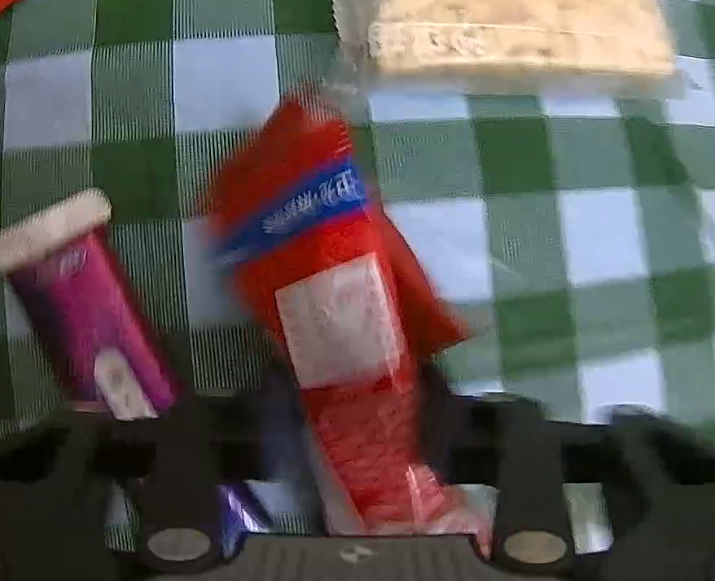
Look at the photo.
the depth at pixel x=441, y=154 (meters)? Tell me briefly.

I'd say 0.182 m.

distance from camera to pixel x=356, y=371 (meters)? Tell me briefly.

Roughly 0.129 m.

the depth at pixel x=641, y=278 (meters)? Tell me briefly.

About 0.191 m from the camera.

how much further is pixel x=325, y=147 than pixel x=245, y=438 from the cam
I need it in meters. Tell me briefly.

Around 0.032 m deeper.

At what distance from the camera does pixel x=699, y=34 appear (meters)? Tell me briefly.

About 0.202 m from the camera.

